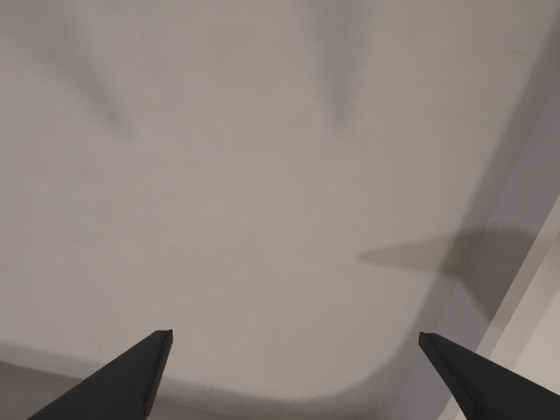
**Please verify whether the lens is less than 420 mm from the tray at pixel <219, 193>. Write 1 for yes and 0 for no.**
1

**For this image, determine the depth of point <215, 310>. Give it in millimetres.**
Estimated at 194 mm.

**how far is it point <304, 56> to the tray at pixel <219, 193>
Give it in millimetres.**
64 mm

**quick check: point <180, 298> or point <79, 85> closer to cam?**
Closer: point <79, 85>

**Where along the depth axis is point <115, 21>, counting from the camera? Give it in millimetres.**
Looks like 152 mm.

**What is the true 3D distance from point <316, 124> to point <215, 310>? Give it in millimetres.**
Looks like 95 mm.

**What's the as-the-crow-flies distance from point <180, 298> to point <79, 85>? Give it in millimetres.**
My estimate is 100 mm.

